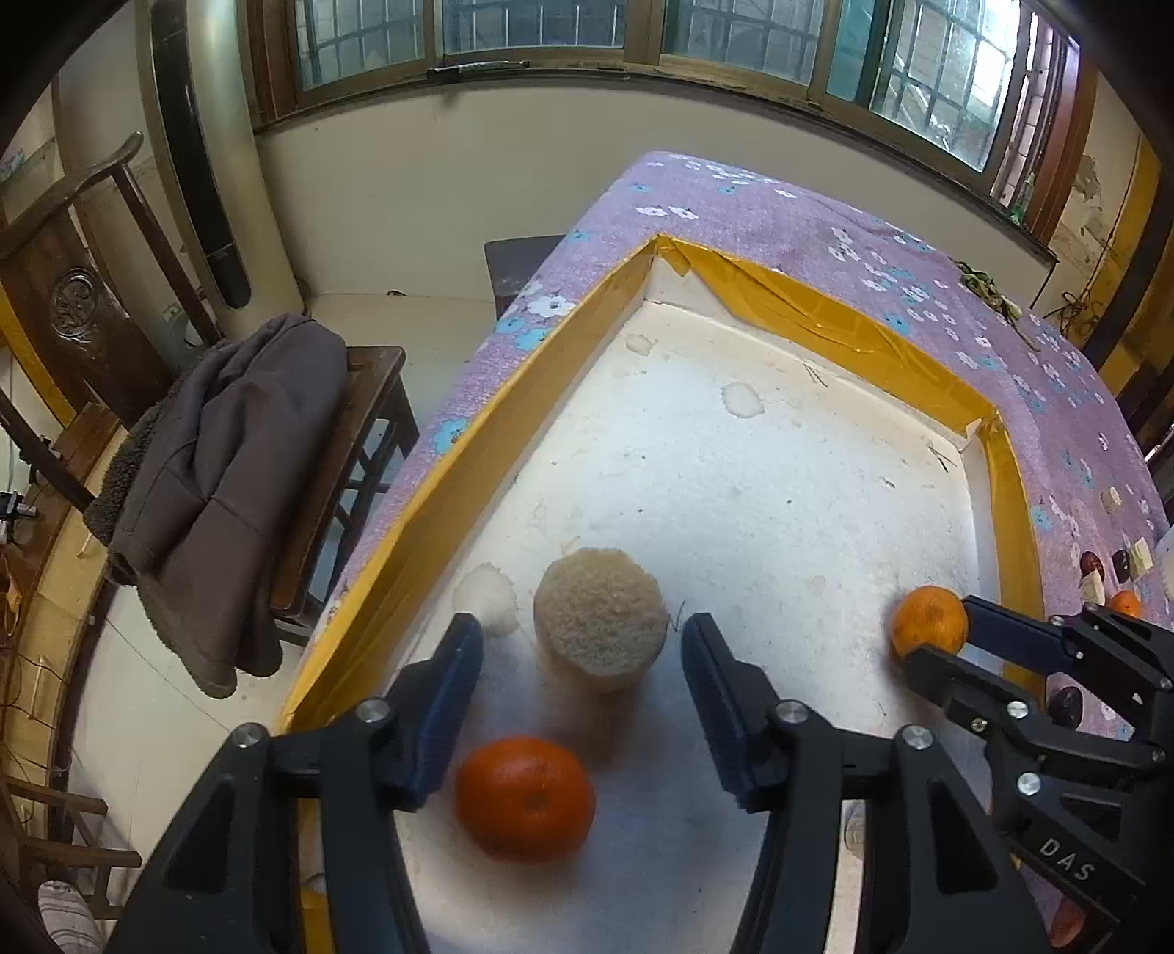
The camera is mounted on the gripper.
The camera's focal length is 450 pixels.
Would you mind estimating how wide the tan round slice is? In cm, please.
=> 3.6 cm
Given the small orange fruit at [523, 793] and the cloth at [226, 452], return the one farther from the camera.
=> the cloth
